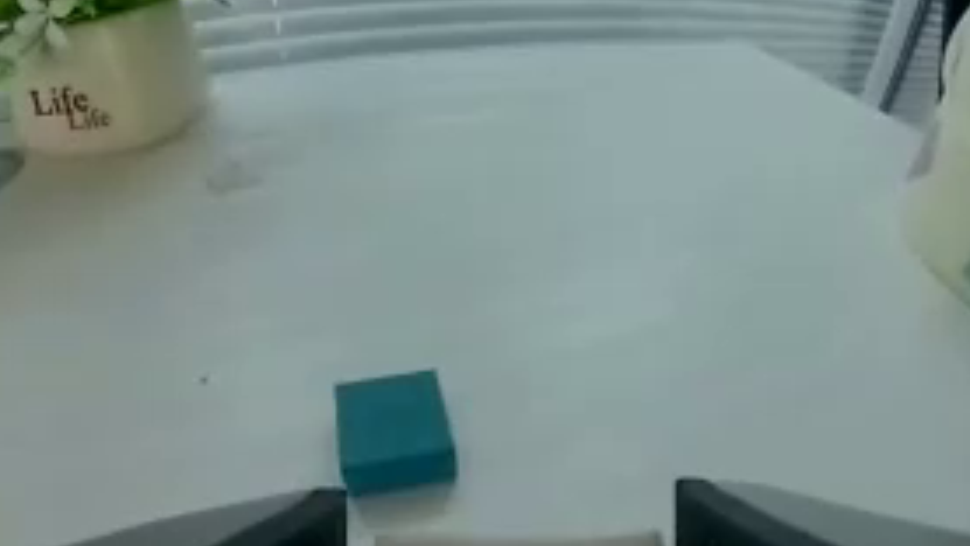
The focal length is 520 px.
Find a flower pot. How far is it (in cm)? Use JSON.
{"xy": [75, 82], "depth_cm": 22.9}
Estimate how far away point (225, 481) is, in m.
0.130
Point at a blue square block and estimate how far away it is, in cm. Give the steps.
Pixel: (397, 435)
Edge pixels: (385, 375), (402, 493)
Apparent size = √((402 - 385)² + (493 - 375)²) = 119 px
Actual size ≈ 3.3 cm
Distance = focal length × actual size / apparent size = 520 × 3.3 / 119 = 14.4 cm
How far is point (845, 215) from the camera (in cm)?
27.9
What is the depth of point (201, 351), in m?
0.164
